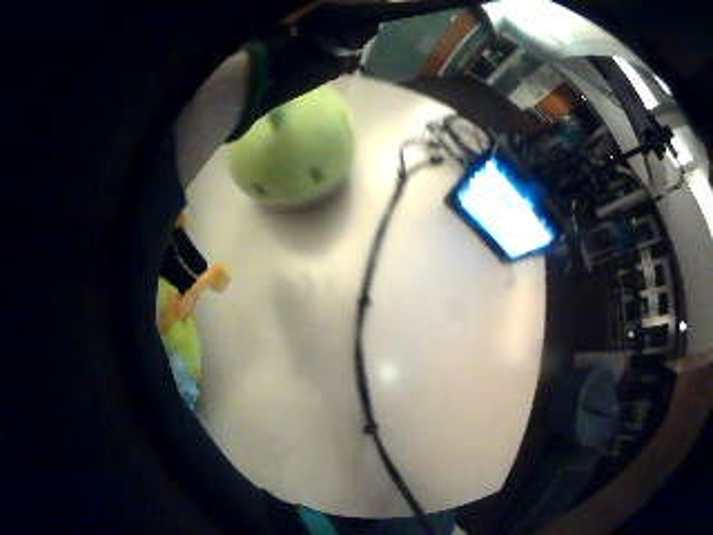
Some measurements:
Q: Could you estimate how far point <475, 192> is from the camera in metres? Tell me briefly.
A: Point <475, 192> sits about 0.188 m away.
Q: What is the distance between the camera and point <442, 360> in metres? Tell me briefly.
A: I'd estimate 0.181 m.
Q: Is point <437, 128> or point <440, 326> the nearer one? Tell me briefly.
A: Point <440, 326> is nearer the lens.
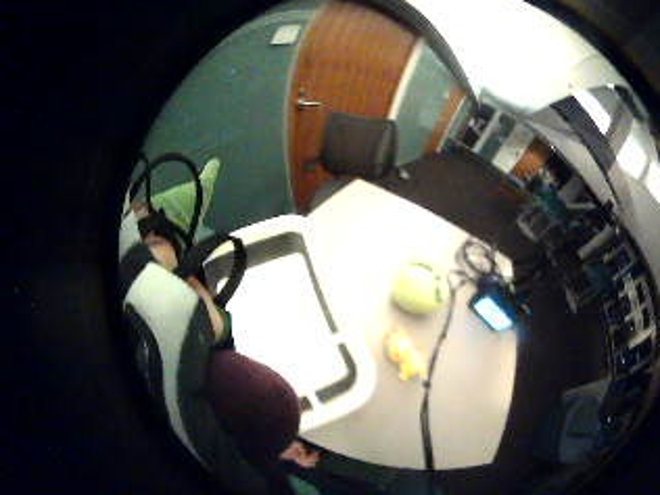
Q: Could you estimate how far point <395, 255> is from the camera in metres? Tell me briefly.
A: Point <395, 255> sits about 0.448 m away.
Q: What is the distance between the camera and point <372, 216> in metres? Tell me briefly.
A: I'd estimate 0.547 m.
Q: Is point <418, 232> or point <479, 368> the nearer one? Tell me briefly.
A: Point <479, 368> is nearer the lens.
